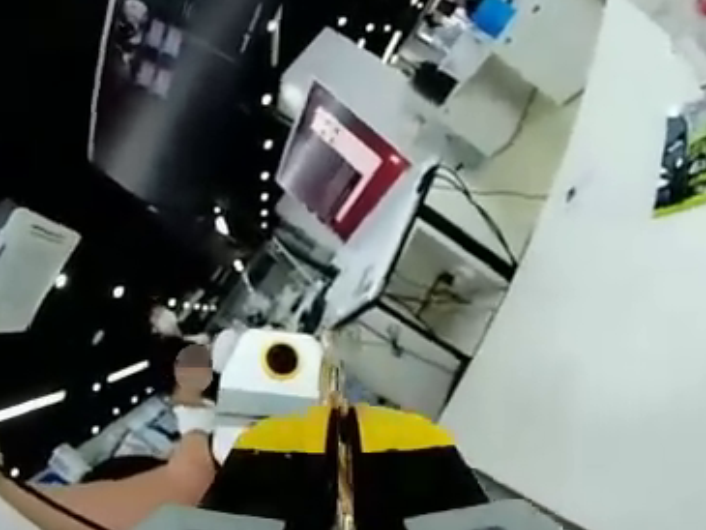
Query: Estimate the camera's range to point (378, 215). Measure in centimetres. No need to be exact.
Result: ~77 centimetres.
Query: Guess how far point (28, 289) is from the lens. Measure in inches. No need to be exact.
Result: ~86 inches.
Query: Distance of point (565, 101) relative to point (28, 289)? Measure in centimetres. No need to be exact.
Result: ~420 centimetres.
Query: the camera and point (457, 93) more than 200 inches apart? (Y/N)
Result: N.
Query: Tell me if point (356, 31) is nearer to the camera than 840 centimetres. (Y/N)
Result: Y.
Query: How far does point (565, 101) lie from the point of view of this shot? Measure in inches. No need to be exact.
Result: ~106 inches.
